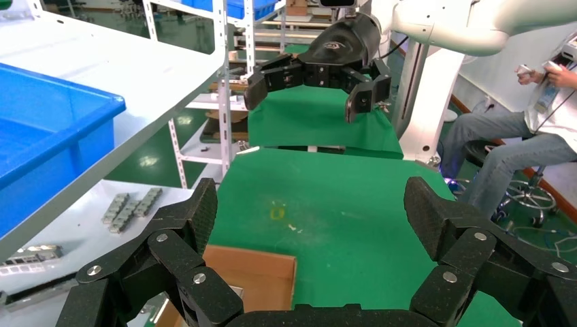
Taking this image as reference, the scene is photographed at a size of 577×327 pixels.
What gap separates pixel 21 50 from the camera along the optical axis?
0.593m

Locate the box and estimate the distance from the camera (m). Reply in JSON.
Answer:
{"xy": [252, 275], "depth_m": 0.532}

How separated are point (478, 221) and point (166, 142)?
2.714m

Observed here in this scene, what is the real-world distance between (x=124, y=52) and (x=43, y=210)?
0.512 metres

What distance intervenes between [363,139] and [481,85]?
254.4cm

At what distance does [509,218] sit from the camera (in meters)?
2.017

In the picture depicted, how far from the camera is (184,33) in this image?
14.681 feet

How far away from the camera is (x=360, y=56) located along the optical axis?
323 mm

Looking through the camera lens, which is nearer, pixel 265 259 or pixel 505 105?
pixel 265 259

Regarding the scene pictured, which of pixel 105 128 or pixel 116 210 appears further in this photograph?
pixel 116 210

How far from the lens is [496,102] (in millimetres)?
2834

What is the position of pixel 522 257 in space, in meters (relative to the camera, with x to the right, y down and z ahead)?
(0.076, 0.030, 0.096)

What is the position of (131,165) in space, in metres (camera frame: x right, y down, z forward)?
(-1.210, -0.010, 2.264)

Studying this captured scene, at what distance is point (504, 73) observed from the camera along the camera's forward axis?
9.119 ft

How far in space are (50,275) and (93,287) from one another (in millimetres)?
765

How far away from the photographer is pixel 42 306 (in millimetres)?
591

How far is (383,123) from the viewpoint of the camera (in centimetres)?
132.2

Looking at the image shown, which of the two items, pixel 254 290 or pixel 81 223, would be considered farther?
pixel 81 223
